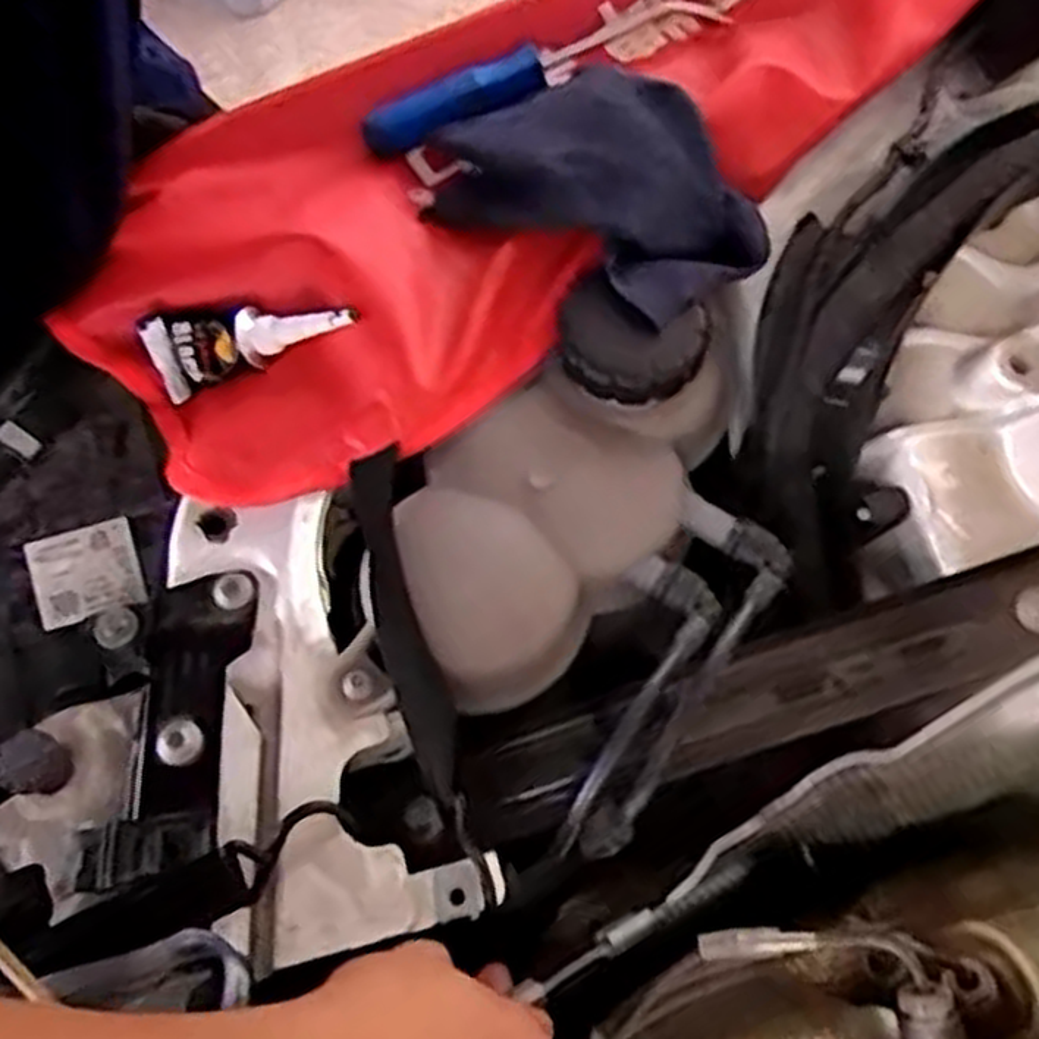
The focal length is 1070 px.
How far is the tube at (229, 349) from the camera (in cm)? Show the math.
Endpoints: (163, 390), (351, 309)
Real span ≈ 9.9 cm
Apparent span = √((351 − 163)² + (390 − 309)²) = 205 px
Depth = focal length × real span ÷ apparent span = 1070 × 9.9 ÷ 205 = 51.7 cm
